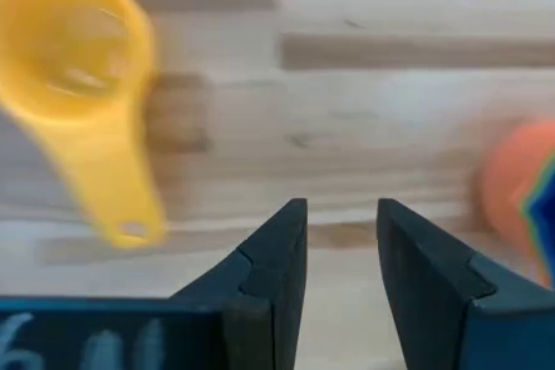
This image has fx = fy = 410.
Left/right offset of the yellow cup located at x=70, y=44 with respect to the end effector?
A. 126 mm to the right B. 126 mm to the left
B. 126 mm to the left

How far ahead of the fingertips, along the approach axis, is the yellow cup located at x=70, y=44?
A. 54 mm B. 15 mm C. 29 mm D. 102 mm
D. 102 mm

